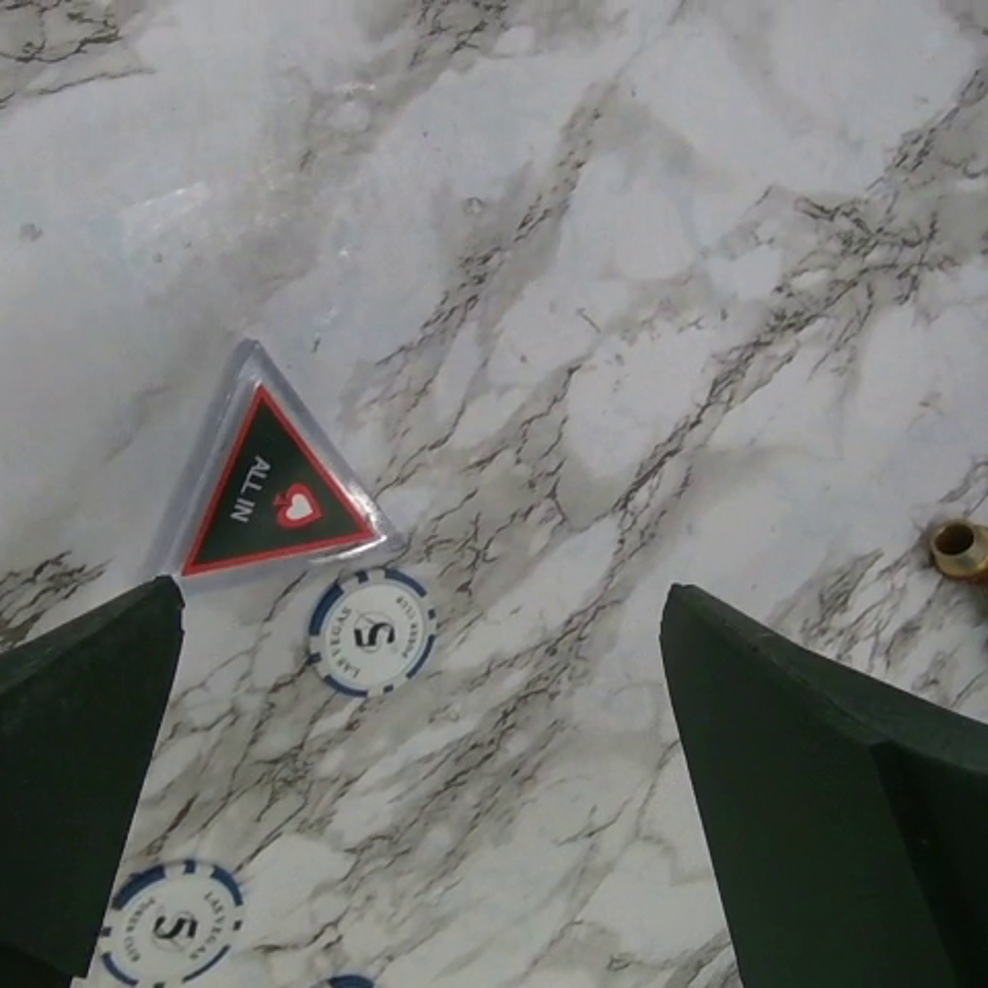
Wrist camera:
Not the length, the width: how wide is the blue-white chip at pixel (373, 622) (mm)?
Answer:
39
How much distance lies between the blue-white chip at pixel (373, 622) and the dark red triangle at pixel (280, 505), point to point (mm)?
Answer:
49
